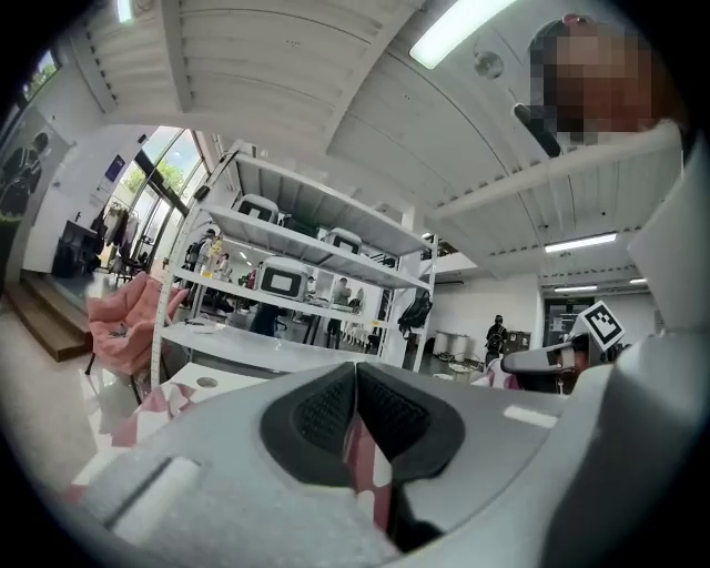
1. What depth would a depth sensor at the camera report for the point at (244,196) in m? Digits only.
1.04
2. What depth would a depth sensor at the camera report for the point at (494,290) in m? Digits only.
3.99
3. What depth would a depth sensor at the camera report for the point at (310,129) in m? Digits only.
1.54
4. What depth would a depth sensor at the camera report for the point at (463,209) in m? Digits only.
2.08
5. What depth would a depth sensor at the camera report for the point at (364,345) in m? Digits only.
4.15
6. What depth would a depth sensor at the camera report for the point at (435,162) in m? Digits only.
1.69
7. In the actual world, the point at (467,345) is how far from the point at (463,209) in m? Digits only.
4.06
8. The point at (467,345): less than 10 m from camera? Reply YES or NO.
YES
